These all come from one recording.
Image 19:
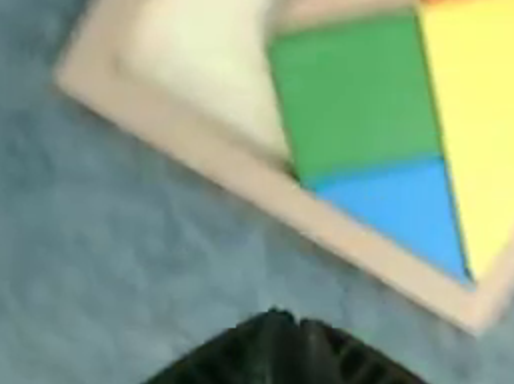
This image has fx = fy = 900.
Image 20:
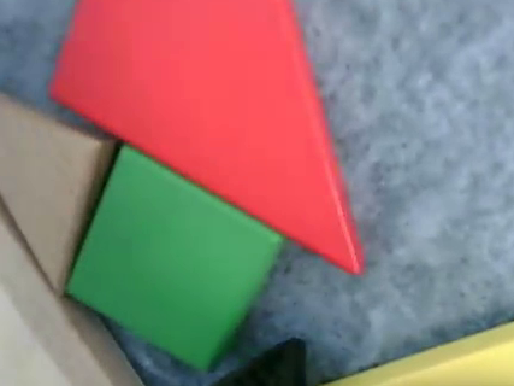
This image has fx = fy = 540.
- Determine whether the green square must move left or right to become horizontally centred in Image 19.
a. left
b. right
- a.
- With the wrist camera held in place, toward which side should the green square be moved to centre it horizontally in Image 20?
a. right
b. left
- a.
